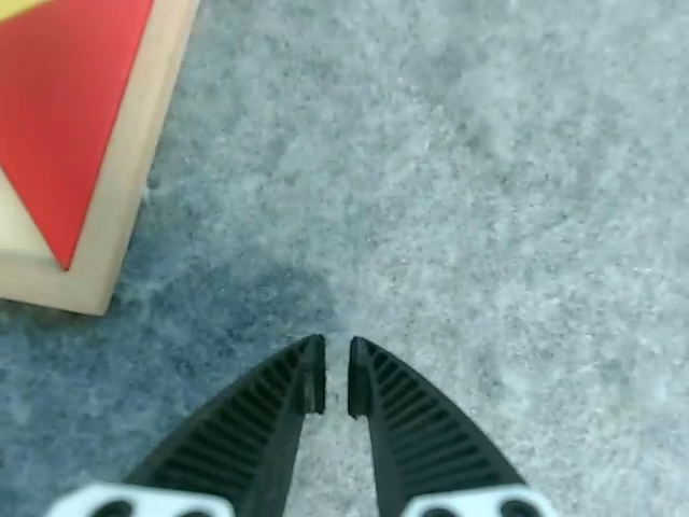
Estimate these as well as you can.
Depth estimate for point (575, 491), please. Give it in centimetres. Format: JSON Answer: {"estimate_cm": 14.0}
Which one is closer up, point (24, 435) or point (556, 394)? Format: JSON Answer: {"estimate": "point (24, 435)"}
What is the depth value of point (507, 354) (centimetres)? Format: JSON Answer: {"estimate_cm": 14.4}
